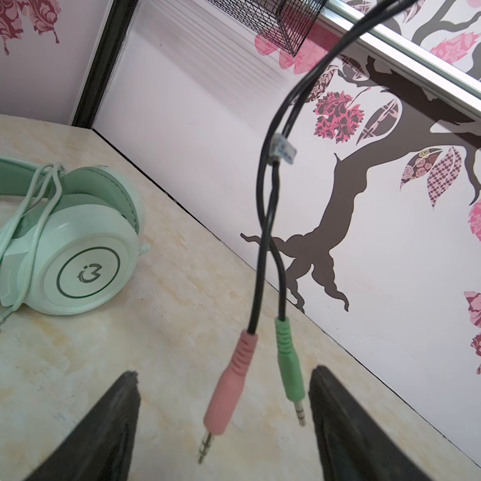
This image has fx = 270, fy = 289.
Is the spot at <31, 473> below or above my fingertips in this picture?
Below
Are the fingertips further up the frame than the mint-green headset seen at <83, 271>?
No
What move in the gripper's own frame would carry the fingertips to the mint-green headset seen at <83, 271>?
Left: 4.5 in, then down: 1.7 in, then forward: 4.9 in
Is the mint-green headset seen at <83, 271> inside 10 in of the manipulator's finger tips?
Yes
